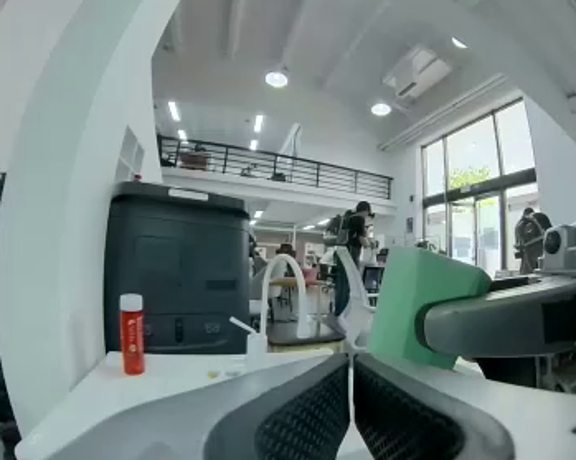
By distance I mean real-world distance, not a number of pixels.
The distance of point column 375, row 442 from point column 520, row 173 is about 5.7 m.
Along the camera's viewing axis, point column 198, row 291 is 0.9 m out.
When point column 197, row 38 and point column 375, row 442 are compared by distance to the camera, the closer is point column 375, row 442.
Between point column 474, row 215 and point column 200, row 145, the more distant from the lens is point column 200, row 145.
Taking depth into account, point column 198, row 291 and point column 474, row 215 are 5.9 m apart.
By my estimate, point column 520, row 173 is 3.5 m from the camera.
A straight line from point column 197, row 38 to point column 297, row 35 would be 2.2 m long.
